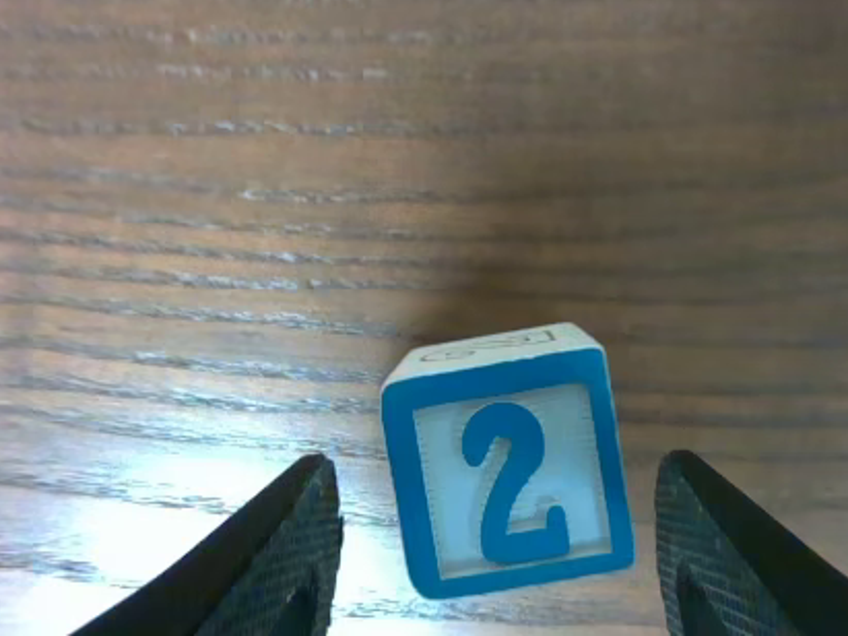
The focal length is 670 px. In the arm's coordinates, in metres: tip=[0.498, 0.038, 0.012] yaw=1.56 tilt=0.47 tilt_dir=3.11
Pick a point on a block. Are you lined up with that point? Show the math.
Block: at (498, 401)
Spot straight below the gripper: (487, 507)
Offset right in the picture ≈ 0.002 m
Offset up in the picture ≈ 0.017 m
Picture right, in the arm's axes = (cos(yaw), sin(yaw)) = (cos(1.56), sin(1.56)) = (0.011, 1.000)
Picture up, in the arm's axes = (-sin(yaw), cos(yaw)) = (-1.000, 0.011)
Move = offset right × picture right + offset up × picture up = 0.002 × (0.011, 1.000) + 0.017 × (-1.000, 0.011) = (-0.017, 0.002) m
New position = tip + move = (0.498, 0.038) + (-0.017, 0.002) = (0.481, 0.040) m
Distance to move = √((-0.017)² + 0.002²) = 0.017 m
Lined up (within 0.02 m)? 0.017 < 0.02, so yes
